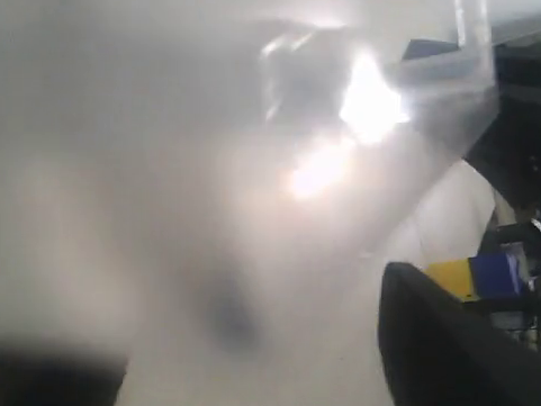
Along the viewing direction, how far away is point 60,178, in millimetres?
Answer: 263 millimetres
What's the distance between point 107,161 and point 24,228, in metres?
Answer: 0.055 metres
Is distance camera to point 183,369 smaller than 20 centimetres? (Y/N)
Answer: N
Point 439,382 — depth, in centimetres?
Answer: 9.2 centimetres
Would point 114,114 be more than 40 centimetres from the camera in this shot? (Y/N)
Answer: N
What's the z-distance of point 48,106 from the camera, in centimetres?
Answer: 26.1 centimetres
